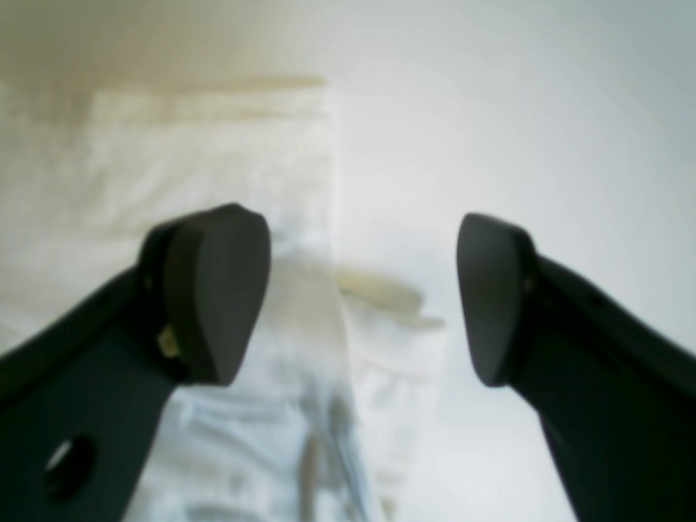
which is deeper the point at (619, 321) or the point at (614, 45)
=> the point at (614, 45)
So how far away from us is the point at (674, 125) in this picture? No need to be exact. Don't use digits.
=> twenty-two centimetres
Estimate depth: the point at (294, 177). No need to be exact. Don't use digits.
=> twenty centimetres
the depth at the point at (140, 43)? No need to be exact. Don't use digits.
=> nineteen centimetres
